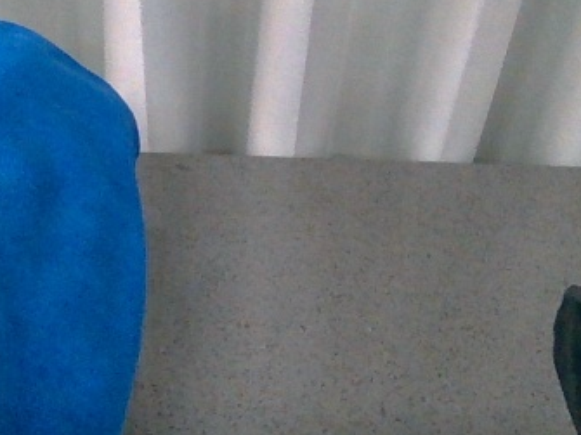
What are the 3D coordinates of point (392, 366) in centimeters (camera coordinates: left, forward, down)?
(-6.7, 48.4, 9.9)

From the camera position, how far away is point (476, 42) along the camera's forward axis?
2.098 feet

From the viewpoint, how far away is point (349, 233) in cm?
60.3

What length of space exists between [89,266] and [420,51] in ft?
1.475

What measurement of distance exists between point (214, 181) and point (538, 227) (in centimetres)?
29.2

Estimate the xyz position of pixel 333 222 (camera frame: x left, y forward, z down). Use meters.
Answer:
(-0.036, 0.615, 0.004)

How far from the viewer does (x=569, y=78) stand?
27.70 inches

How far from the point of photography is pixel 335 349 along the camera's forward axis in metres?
0.490

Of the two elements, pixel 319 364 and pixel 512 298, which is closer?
pixel 319 364

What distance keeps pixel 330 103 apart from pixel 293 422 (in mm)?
346

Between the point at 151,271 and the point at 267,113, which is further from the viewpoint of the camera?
the point at 267,113

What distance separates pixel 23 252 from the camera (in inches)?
12.05

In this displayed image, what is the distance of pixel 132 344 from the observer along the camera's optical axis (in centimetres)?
32.6

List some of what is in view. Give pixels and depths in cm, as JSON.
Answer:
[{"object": "towel", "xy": [21, 264], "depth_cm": 30.2}]

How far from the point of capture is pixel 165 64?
0.628 m

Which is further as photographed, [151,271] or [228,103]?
[228,103]

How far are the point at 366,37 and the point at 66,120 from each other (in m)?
0.363

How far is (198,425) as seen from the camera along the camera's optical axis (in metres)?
0.424
